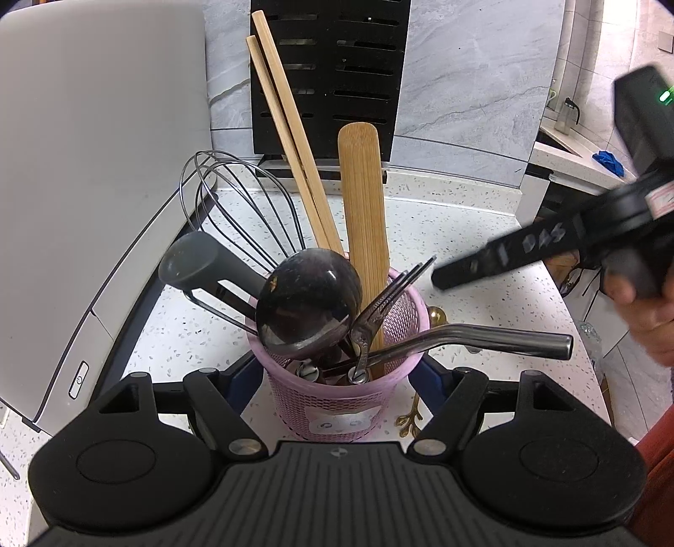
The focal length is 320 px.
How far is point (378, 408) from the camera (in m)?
0.14
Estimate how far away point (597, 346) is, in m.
0.92
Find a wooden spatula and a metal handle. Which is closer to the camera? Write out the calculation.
Wooden spatula: pixel (359, 139), depth ≈ 14.5 cm
Metal handle: pixel (522, 342), depth ≈ 8.1 cm
Comparison: 8.1 < 14.5
Answer: metal handle
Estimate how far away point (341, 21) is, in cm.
23.0
